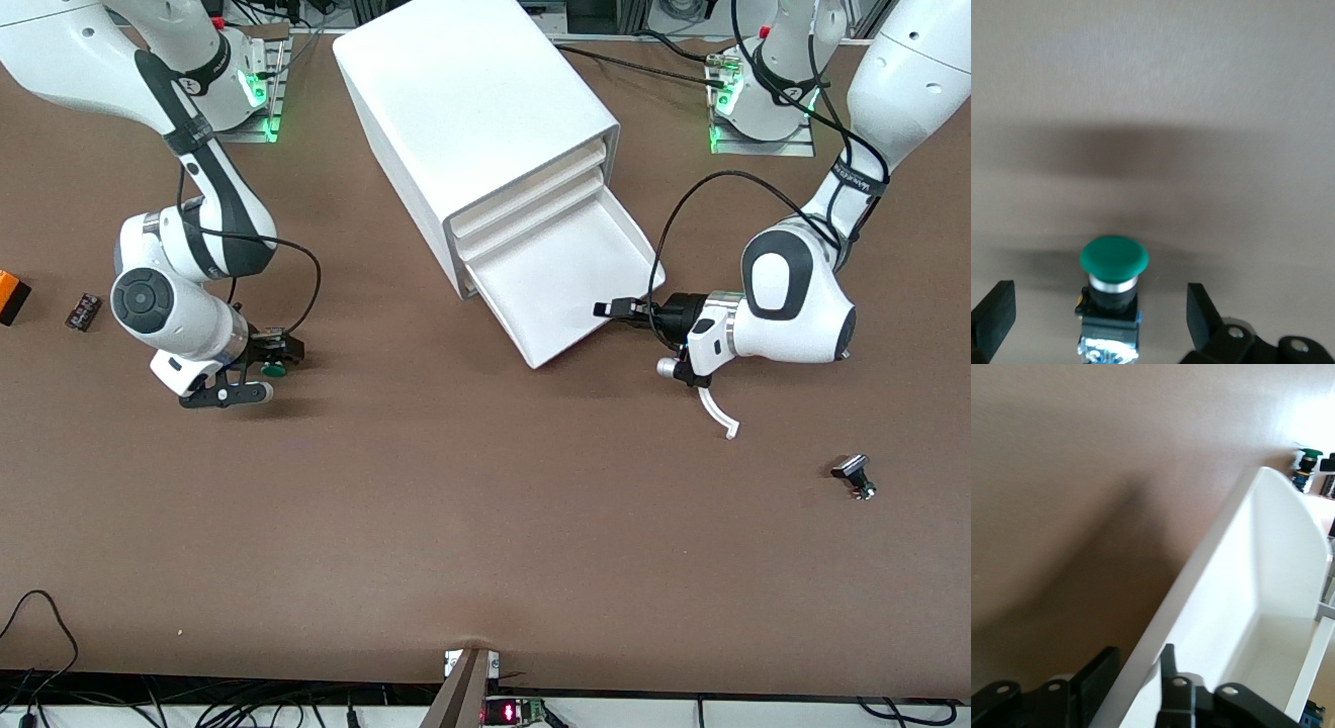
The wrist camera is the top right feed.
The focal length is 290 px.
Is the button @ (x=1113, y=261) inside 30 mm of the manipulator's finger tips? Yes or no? yes
